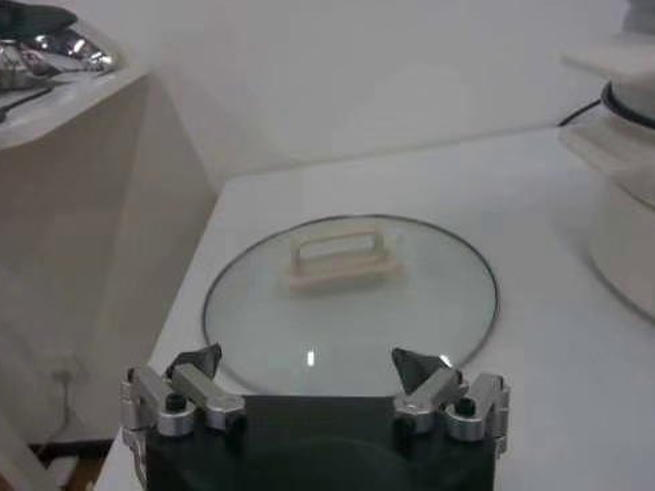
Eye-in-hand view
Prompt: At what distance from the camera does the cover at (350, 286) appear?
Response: 17.4 inches

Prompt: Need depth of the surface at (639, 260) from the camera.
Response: 13.5 inches

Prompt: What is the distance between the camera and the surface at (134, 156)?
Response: 28.3 inches

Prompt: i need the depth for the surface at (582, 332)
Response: 14.0 inches

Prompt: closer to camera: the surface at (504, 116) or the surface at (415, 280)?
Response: The surface at (415, 280)

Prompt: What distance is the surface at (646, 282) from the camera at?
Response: 13.4 inches

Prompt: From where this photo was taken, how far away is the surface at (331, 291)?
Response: 17.2 inches

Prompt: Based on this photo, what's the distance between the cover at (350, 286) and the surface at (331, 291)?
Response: 0.8 inches

